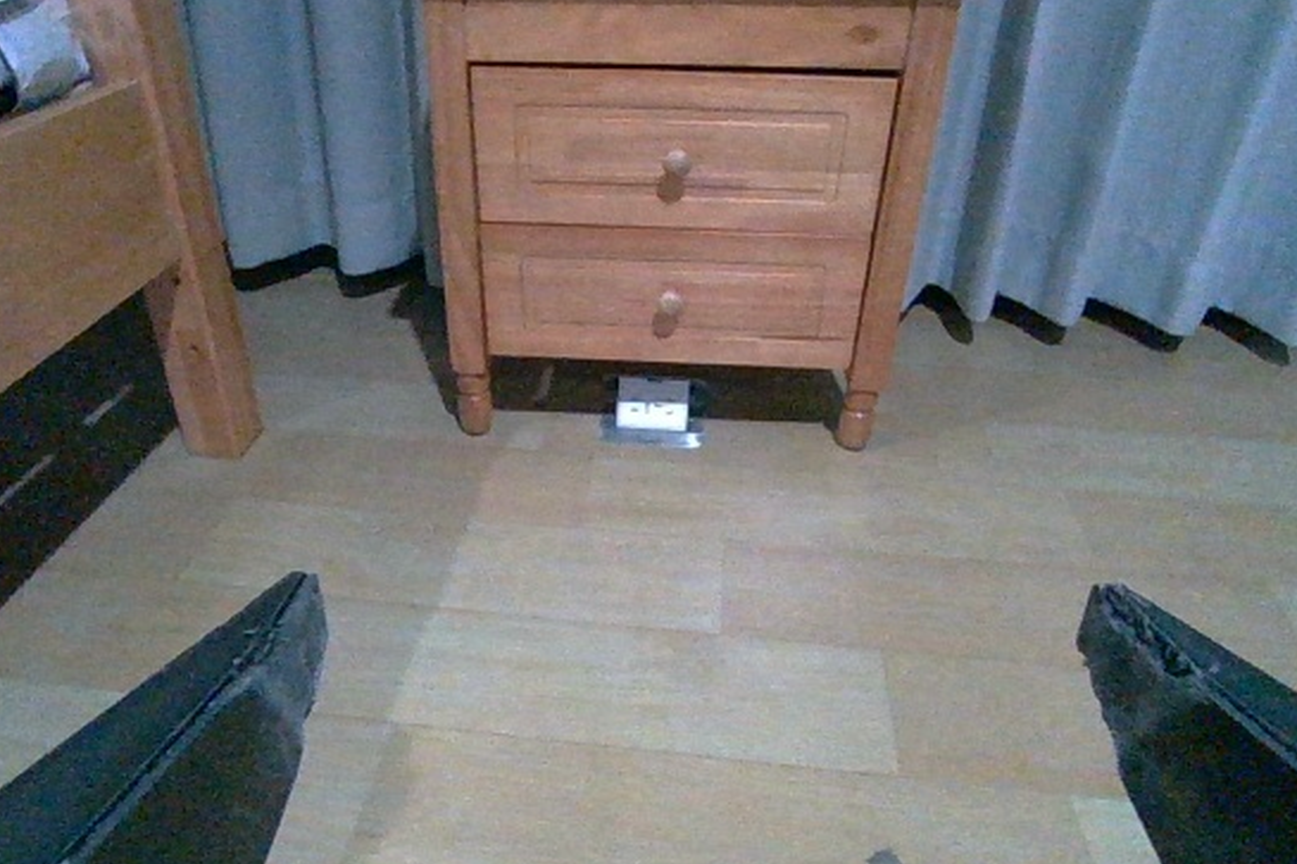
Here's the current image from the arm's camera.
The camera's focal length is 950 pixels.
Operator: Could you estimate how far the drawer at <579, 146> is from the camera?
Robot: Estimated at 86.0 cm.
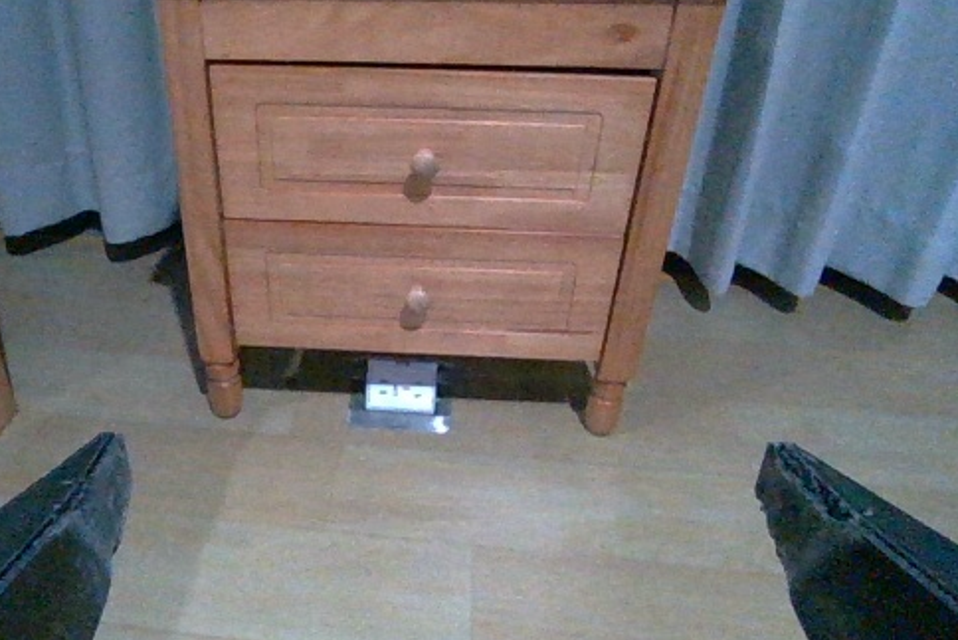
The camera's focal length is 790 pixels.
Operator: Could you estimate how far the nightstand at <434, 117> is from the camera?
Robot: Estimated at 64.4 cm.
